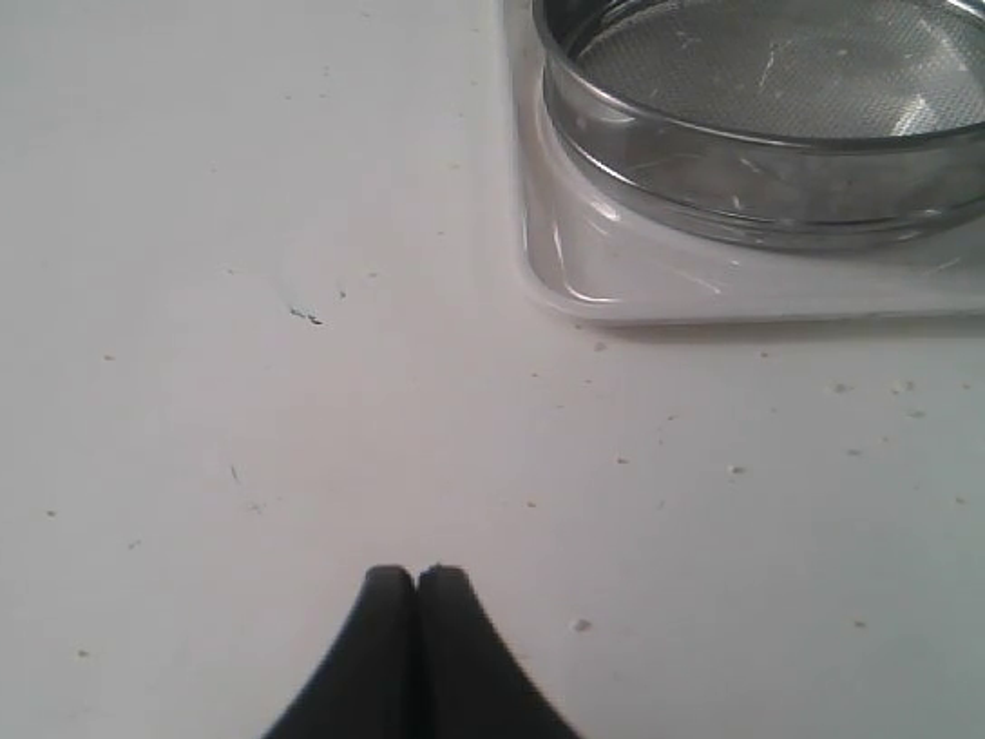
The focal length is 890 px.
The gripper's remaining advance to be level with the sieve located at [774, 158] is 19 cm.
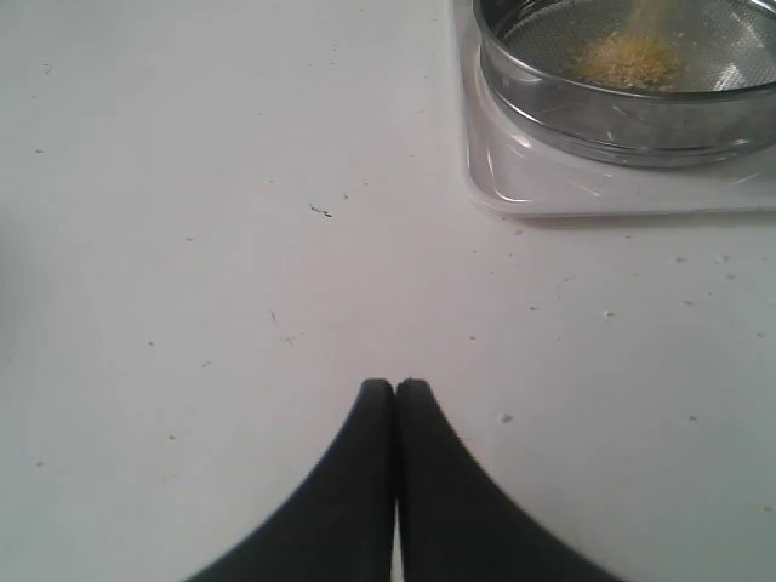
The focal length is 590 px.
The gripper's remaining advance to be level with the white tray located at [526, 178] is 22 cm.
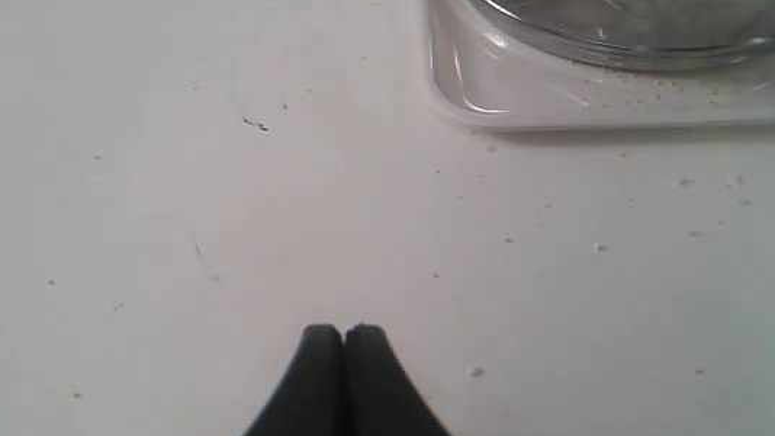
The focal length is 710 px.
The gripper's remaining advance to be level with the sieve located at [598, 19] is 20 cm.
